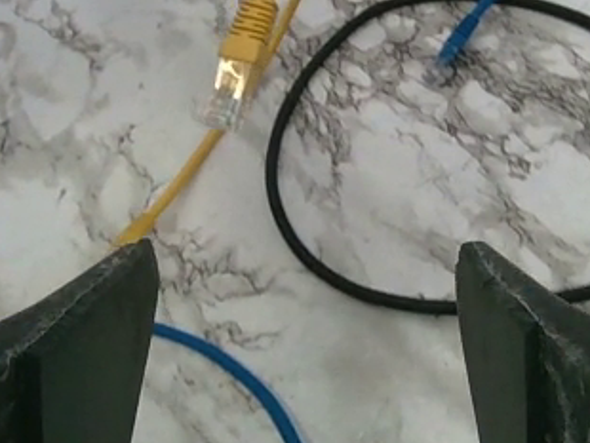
What depth does the camera see the point at (132, 314) at, in m?
0.136
Estimate depth: the point at (520, 385). Give it in m.
0.097
Find the depth of the point at (347, 88). Give it in m.
0.406
Estimate the real-world distance between the point at (347, 88) and the point at (132, 314). Give it in m.
0.290
what is distance of the point at (353, 358) to the camera
Give it in m.
0.317
